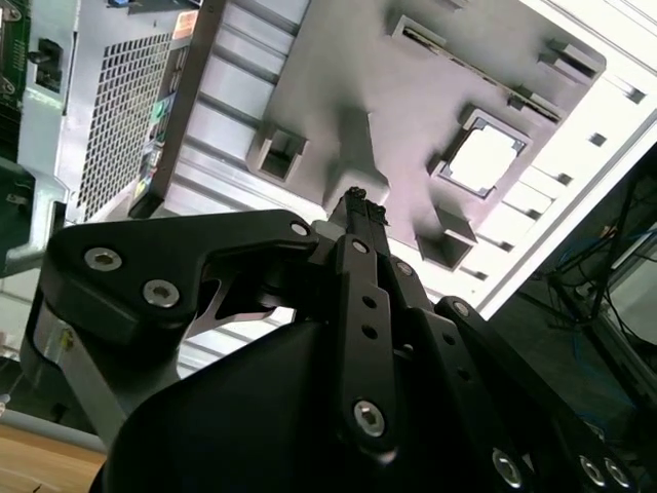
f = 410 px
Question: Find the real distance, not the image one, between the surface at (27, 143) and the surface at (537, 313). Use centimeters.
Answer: 161.5

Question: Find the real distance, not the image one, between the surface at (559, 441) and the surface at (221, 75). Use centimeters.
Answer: 32.5

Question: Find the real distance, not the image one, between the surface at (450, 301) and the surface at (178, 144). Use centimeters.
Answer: 28.6

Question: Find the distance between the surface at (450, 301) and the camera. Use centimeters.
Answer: 11.9

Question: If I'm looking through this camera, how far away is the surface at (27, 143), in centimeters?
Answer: 17.9

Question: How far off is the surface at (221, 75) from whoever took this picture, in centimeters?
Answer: 32.3

